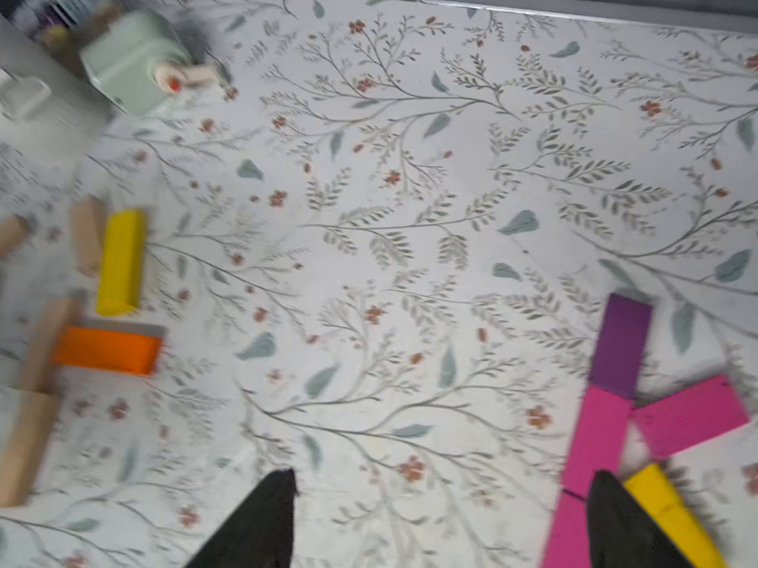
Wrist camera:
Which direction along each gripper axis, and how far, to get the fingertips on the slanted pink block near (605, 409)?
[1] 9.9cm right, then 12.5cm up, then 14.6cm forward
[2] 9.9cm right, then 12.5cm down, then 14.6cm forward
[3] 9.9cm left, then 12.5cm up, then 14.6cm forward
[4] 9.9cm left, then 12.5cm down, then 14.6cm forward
2
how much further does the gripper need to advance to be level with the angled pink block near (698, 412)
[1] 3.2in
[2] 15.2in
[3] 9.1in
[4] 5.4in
4
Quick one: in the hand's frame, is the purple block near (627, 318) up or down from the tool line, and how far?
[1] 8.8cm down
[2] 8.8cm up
1
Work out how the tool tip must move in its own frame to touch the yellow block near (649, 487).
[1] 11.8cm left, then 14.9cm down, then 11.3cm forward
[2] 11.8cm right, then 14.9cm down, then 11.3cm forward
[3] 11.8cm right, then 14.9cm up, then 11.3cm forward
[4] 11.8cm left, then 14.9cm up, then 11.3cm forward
2
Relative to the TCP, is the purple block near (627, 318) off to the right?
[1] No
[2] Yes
2
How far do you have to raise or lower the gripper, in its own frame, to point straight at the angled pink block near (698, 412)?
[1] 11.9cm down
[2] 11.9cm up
1
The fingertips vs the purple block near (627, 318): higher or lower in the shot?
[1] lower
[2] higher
1
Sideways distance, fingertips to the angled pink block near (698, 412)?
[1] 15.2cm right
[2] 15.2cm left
1
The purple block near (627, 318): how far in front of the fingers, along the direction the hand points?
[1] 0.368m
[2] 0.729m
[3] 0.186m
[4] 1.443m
3
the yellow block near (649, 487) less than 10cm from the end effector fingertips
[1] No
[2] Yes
1
